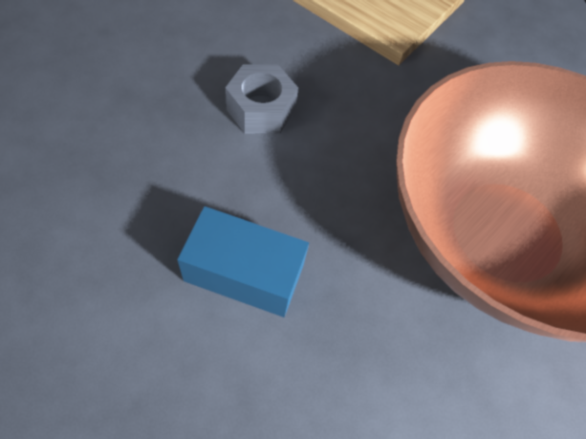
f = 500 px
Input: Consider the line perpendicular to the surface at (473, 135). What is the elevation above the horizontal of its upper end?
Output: 43 degrees
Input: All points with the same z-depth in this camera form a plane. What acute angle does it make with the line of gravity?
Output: 61 degrees
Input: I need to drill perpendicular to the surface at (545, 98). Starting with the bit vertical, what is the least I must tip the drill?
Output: 66 degrees
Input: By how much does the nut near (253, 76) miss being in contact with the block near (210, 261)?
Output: 7.2 centimeters
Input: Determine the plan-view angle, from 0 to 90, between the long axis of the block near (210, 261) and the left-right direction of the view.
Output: 19 degrees
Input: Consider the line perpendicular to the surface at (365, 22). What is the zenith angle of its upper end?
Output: 0 degrees
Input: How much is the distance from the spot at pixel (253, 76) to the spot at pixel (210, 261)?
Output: 13.3 centimeters
